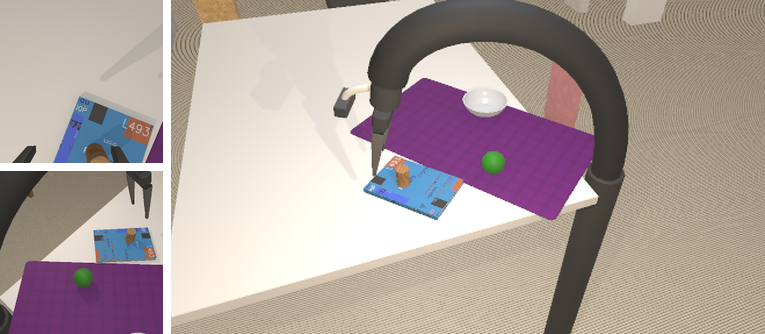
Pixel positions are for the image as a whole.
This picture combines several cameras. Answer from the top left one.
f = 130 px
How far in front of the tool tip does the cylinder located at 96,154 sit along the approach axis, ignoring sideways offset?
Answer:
roughly 0.05 m
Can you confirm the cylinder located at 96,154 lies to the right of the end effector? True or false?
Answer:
true
